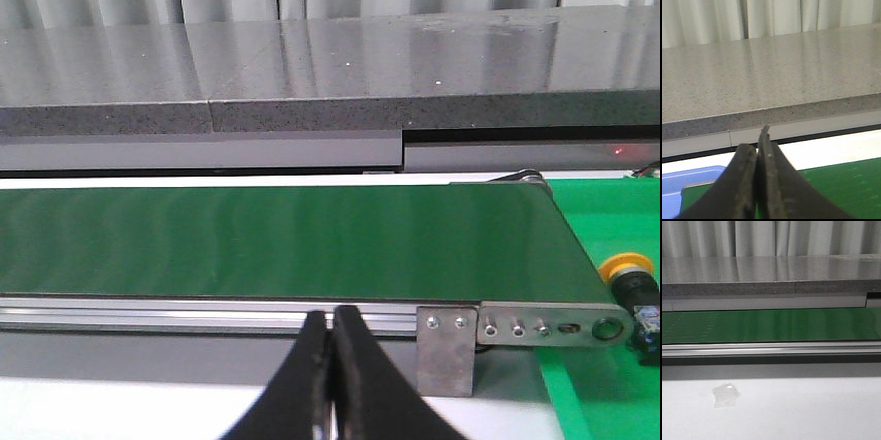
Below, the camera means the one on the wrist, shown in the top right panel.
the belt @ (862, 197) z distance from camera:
40.2 centimeters
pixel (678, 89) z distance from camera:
72.8 centimeters
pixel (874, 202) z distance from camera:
39.4 centimeters
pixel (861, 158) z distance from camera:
58.5 centimeters
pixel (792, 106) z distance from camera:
60.2 centimeters
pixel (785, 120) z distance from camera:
61.6 centimeters
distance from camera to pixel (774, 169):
9.3 centimeters
